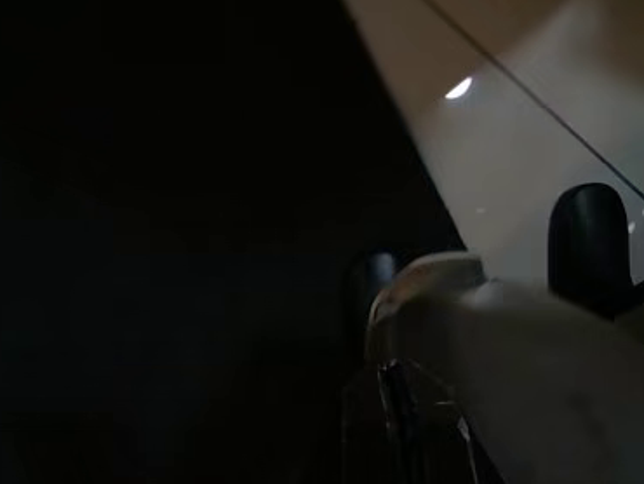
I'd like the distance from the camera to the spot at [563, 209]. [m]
0.607 m
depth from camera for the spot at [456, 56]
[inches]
25.0 in
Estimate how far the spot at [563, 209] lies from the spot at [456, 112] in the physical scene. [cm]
12.8 cm
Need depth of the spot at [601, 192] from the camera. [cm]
60.0 cm
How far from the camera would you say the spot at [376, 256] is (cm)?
61.4 cm
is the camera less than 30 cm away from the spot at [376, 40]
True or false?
False
